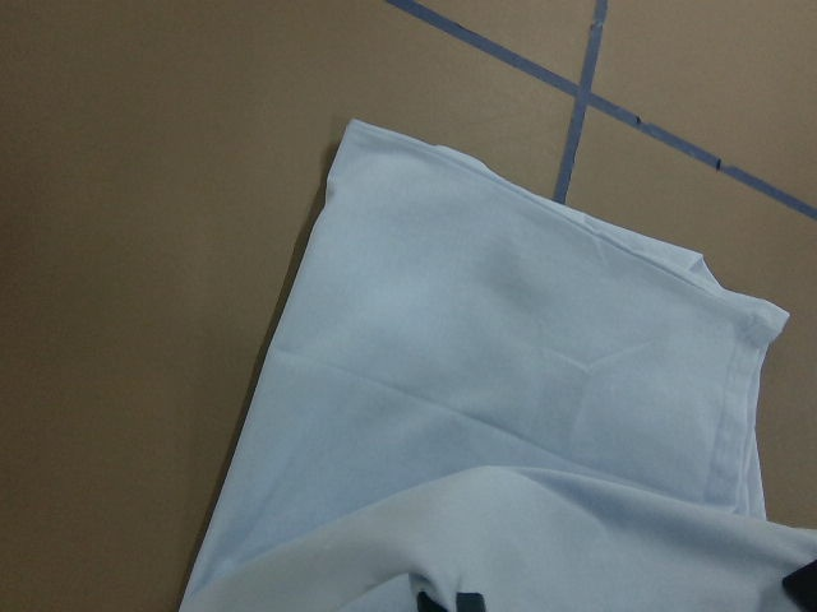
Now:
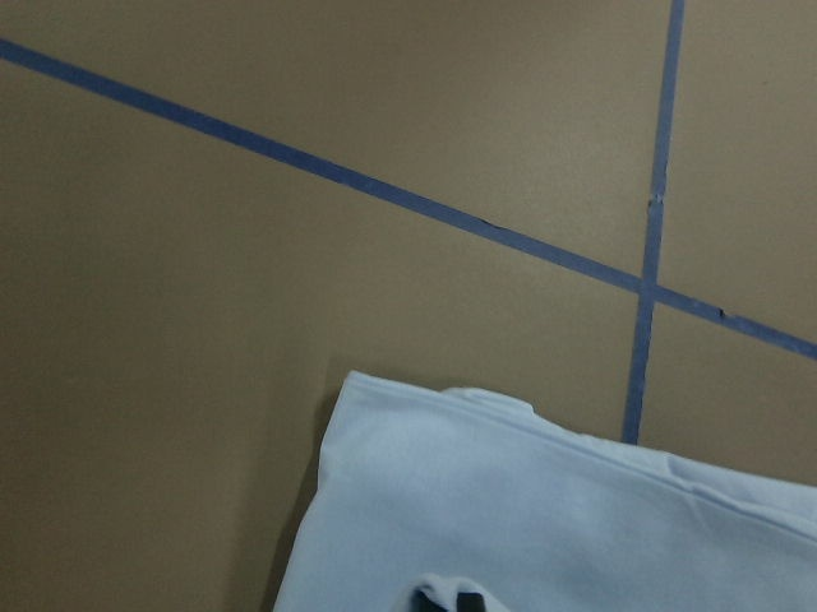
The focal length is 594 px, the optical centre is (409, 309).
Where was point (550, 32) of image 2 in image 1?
out of view
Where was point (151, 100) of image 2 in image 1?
out of view
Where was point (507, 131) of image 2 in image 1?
out of view
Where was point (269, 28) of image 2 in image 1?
out of view
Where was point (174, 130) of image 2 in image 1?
out of view
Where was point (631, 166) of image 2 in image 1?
out of view
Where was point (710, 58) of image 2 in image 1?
out of view
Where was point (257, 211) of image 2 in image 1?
out of view
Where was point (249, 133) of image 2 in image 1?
out of view
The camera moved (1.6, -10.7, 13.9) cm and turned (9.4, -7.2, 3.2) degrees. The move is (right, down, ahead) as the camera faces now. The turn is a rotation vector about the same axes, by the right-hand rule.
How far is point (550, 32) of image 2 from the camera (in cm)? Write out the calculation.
Match in image 1: out of view, so can't triangulate
Depth by eye ~ 33.3 cm
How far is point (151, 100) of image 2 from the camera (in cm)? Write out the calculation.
Match in image 1: out of view, so can't triangulate
Depth by eye ~ 26.8 cm
